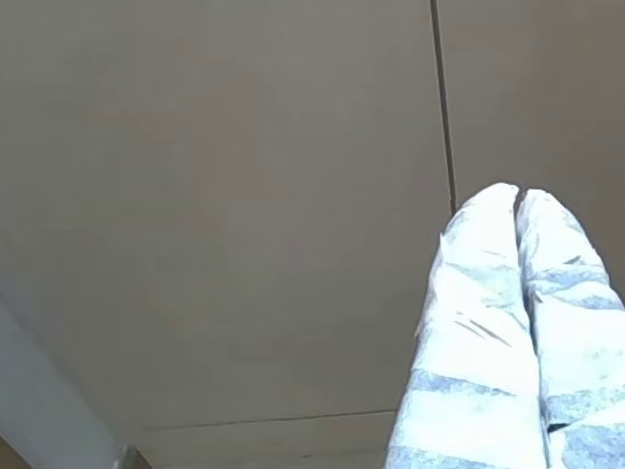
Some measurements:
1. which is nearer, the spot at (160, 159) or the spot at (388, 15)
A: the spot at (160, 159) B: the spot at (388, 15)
B
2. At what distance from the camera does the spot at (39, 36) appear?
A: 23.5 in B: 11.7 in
A
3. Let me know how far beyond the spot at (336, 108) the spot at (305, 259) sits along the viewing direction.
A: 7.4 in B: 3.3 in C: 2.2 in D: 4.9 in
D
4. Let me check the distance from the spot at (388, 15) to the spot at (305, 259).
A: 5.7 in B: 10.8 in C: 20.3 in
B
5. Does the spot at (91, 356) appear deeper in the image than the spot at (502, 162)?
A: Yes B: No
A
